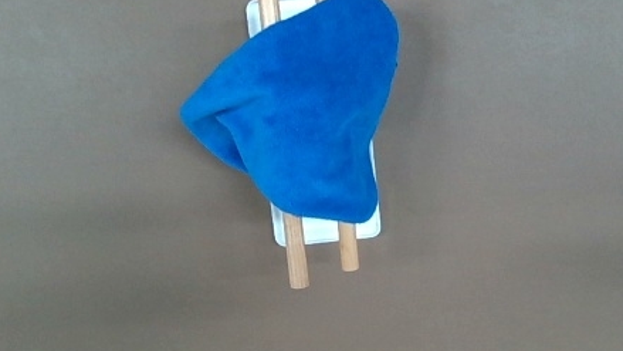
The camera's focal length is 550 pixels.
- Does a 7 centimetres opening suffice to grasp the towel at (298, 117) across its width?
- No
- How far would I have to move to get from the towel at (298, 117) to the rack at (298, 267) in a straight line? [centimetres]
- 11.7 centimetres
